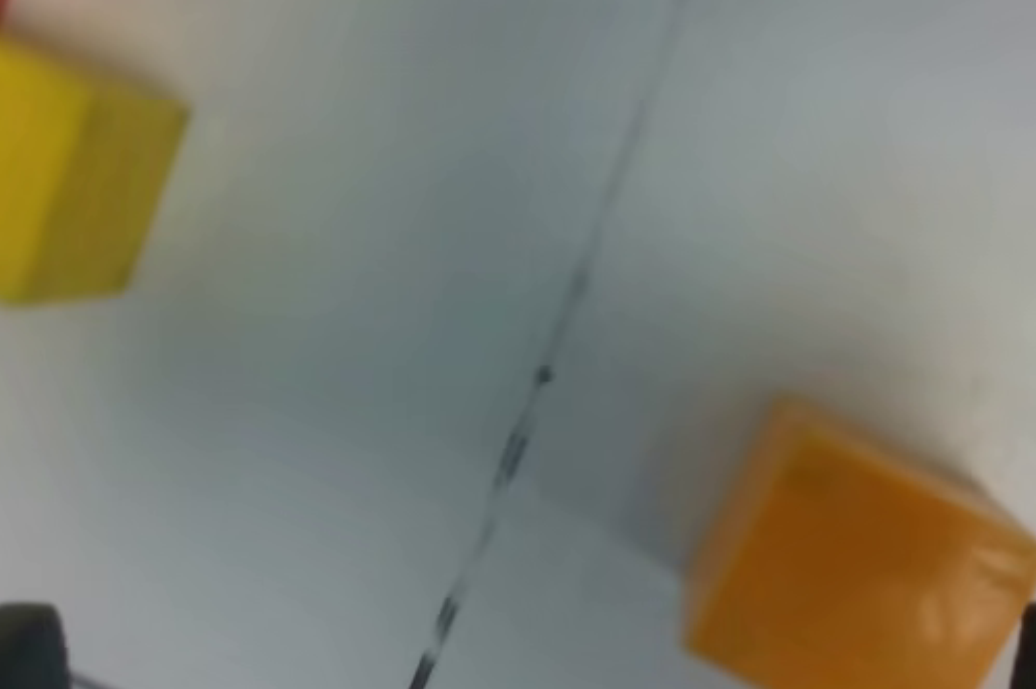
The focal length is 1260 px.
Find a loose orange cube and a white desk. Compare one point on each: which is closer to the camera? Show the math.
Loose orange cube: at (858, 584), depth ≈ 19.7 cm
White desk: at (922, 86), depth ≈ 22.3 cm
Depths: 19.7 < 22.3
Closer to the camera: loose orange cube
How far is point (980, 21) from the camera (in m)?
0.220
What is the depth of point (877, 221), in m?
0.227
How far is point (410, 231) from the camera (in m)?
0.244
